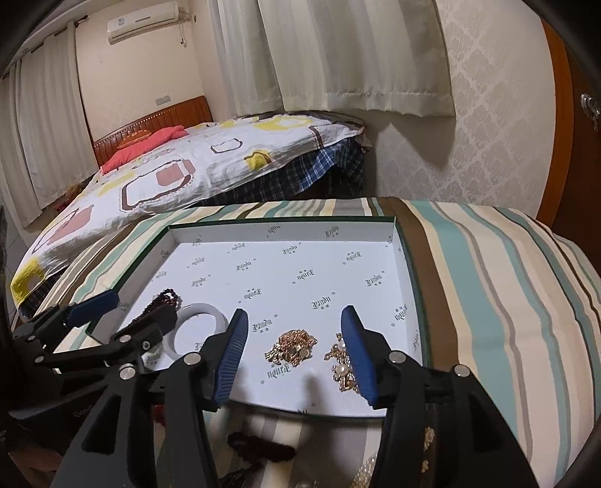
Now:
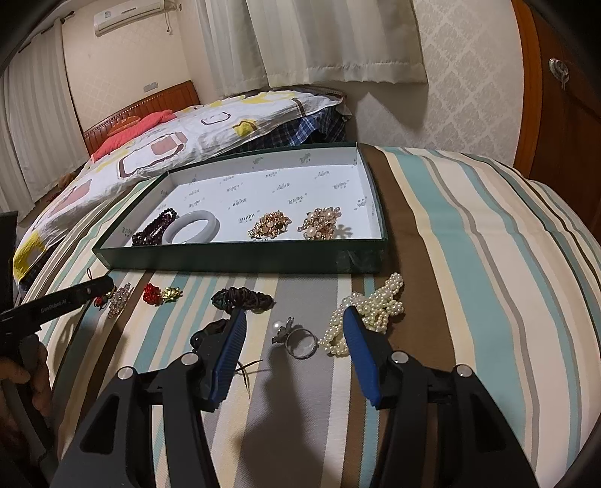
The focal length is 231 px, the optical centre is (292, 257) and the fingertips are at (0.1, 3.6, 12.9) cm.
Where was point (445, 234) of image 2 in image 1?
[484, 356]
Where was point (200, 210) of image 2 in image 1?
[206, 302]
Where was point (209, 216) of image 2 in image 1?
[216, 314]
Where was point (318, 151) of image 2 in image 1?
[348, 225]
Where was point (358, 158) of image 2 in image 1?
[395, 237]
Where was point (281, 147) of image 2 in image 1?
[302, 216]
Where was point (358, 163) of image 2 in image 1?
[394, 243]
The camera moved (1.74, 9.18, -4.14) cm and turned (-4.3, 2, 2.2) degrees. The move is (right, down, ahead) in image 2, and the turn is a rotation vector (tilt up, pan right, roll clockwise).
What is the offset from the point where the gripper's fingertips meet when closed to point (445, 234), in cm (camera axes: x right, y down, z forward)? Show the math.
Same point in image 1: (484, 356)
Lens distortion: too large to triangulate
Depth ≈ 18.2 cm
Right of the camera ≈ 14.4 cm
Down from the camera ≈ -2.2 cm
From the fingertips = (right, down, depth) − fingertips = (14.4, -2.2, 18.2) − (0.1, 3.6, 12.9) = (14.3, -5.8, 5.3) cm
Between the fingers? no
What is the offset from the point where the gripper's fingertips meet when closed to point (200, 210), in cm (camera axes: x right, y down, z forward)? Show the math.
Same point in image 1: (206, 302)
Lens distortion: too large to triangulate
Depth ≈ 26.3 cm
Right of the camera ≈ -11.3 cm
Down from the camera ≈ -5.8 cm
From the fingertips = (right, down, depth) − fingertips = (-11.3, -5.8, 26.3) − (0.1, 3.6, 12.9) = (-11.4, -9.4, 13.4) cm
Between the fingers? no
